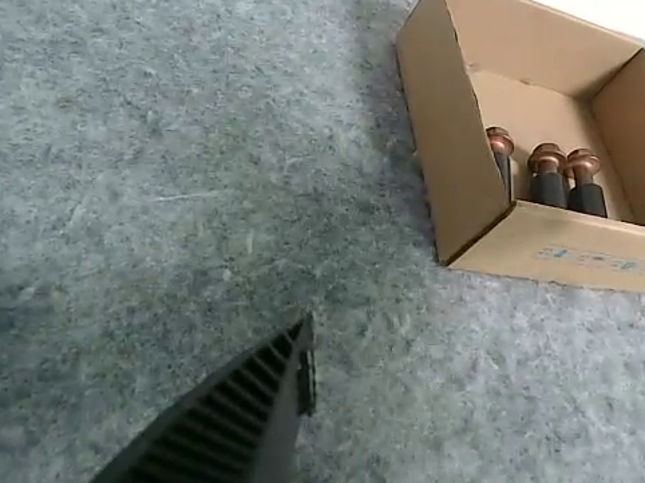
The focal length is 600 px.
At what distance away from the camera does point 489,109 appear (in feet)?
1.150

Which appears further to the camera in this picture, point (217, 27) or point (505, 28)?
point (505, 28)

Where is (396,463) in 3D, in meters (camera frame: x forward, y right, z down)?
(0.216, 0.027, 0.080)

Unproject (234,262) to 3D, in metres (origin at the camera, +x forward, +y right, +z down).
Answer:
(0.233, -0.033, 0.008)

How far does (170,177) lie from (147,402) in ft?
0.292

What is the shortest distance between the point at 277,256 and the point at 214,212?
0.099 ft

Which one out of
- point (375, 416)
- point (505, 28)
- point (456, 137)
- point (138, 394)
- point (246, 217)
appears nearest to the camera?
point (138, 394)

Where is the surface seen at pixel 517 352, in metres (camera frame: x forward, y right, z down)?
(0.265, 0.087, 0.049)

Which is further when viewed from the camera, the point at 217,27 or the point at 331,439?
the point at 217,27

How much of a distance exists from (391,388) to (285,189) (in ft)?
0.311

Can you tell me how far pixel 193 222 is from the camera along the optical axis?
235 millimetres

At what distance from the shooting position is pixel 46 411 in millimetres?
183

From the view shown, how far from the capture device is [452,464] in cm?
22.5

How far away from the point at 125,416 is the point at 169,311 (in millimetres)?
38

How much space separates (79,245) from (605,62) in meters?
0.325

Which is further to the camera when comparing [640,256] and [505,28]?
[505,28]

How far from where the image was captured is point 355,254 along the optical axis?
0.258 metres

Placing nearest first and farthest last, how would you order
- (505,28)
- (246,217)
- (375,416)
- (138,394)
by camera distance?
(138,394), (375,416), (246,217), (505,28)

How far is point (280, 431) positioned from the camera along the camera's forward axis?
0.104m

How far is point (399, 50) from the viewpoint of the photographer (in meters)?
0.340

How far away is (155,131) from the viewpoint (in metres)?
0.250

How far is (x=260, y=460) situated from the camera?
9.3cm

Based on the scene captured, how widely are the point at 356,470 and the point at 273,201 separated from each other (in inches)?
4.39
